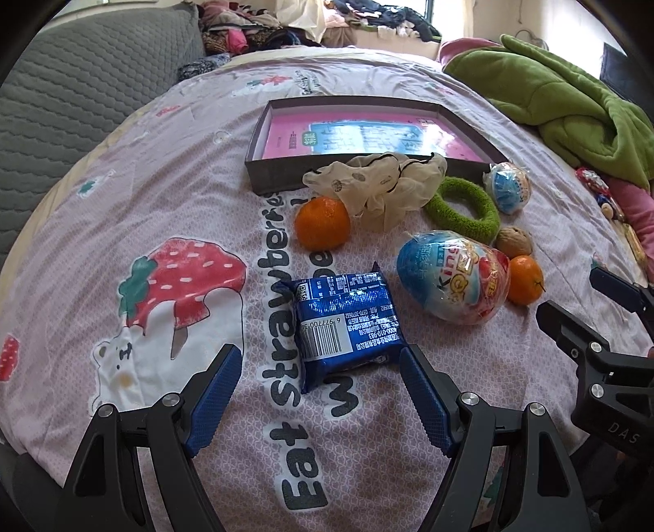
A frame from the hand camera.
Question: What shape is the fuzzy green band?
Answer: It is a ring with an open middle.

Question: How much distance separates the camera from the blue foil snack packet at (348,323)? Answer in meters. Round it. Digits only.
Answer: 0.13

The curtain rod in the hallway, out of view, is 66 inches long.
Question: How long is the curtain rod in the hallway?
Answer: 66 inches

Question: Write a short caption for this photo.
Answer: Robot gripper poised over snacks, fruit and hair ties on a strawberry-print bed.

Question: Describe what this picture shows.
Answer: Black gripper jaws with blue pads reach over a bed with a strawberry and bear print sheet, where a blue packet, small orange fruits, colourful wrapped egg-shaped items, a green fuzzy band, a pale scrunchie and a dark-framed box are laid out.

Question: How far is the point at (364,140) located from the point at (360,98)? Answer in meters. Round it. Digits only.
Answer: 0.13

